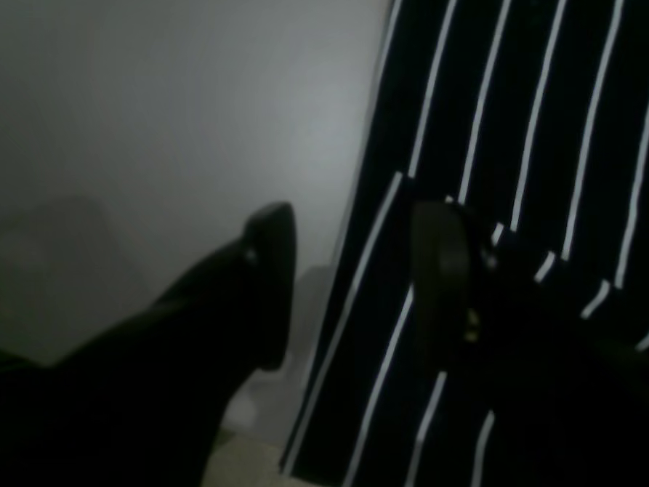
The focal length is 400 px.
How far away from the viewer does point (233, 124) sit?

20.1 cm from the camera.

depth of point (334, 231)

Maybe 19.5 cm.

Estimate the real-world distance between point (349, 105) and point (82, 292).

Just about 16.1 cm.

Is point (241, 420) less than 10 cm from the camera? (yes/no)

no

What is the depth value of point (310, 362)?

It's roughly 19.4 cm from the lens.

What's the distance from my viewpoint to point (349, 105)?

Around 19.6 cm.

